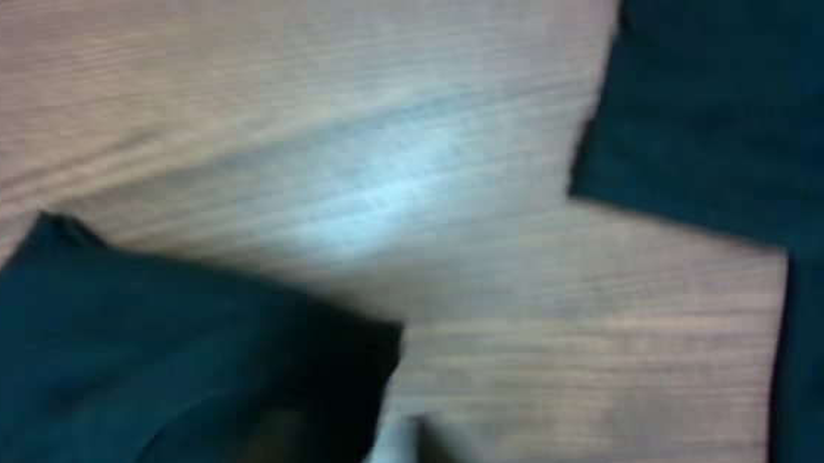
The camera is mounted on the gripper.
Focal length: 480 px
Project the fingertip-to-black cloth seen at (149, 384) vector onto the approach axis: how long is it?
approx. 12.9 cm

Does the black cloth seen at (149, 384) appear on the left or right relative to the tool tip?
left

